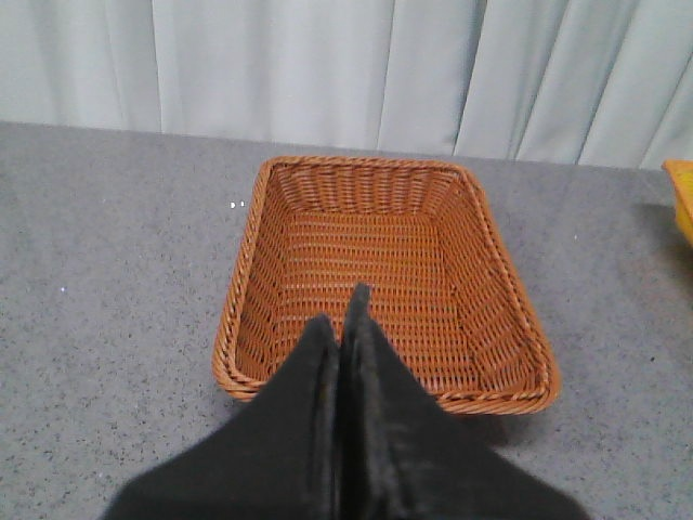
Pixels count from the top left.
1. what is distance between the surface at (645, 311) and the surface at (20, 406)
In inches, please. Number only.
22.3
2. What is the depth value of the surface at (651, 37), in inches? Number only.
27.3
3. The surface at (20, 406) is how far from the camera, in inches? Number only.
15.8
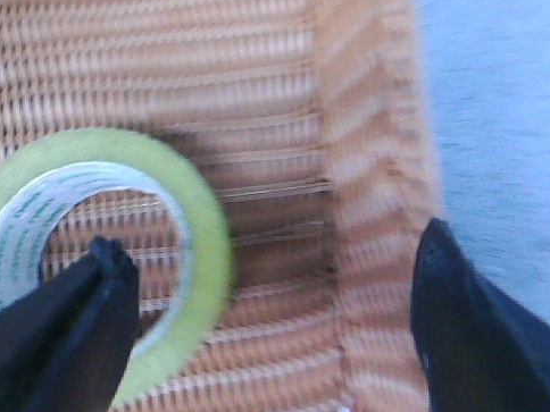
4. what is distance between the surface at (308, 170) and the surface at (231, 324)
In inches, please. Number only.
3.3
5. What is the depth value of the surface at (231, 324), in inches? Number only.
10.8
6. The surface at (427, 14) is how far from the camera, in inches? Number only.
12.3
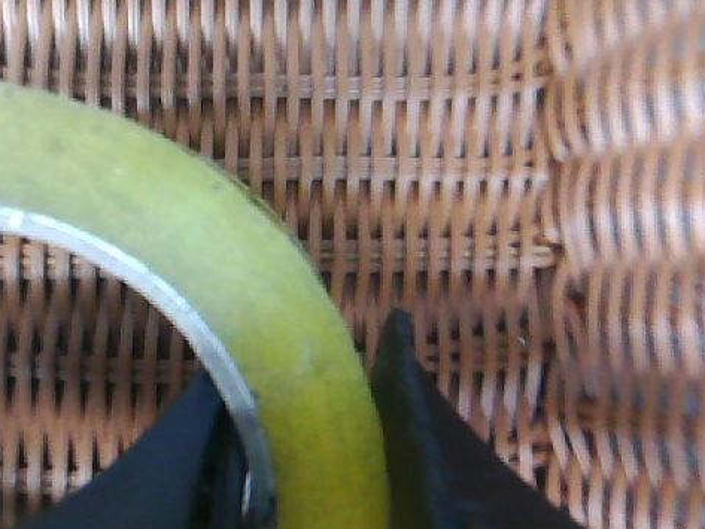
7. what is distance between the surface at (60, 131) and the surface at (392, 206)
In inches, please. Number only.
3.4
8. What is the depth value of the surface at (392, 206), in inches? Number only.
6.4
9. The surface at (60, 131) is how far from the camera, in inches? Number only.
3.5
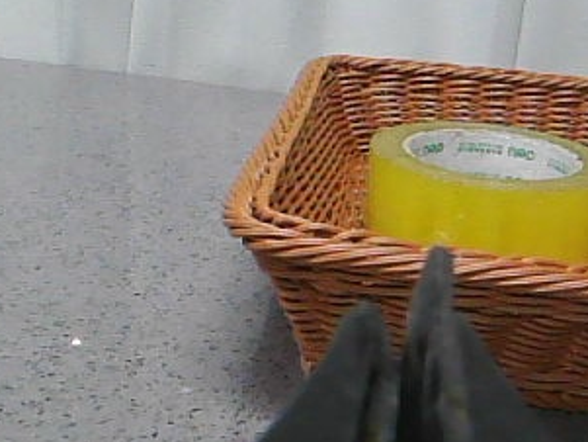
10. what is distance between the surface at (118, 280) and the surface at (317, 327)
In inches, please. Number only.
5.1
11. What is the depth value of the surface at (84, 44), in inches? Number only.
32.0
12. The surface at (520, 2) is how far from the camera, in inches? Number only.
29.1
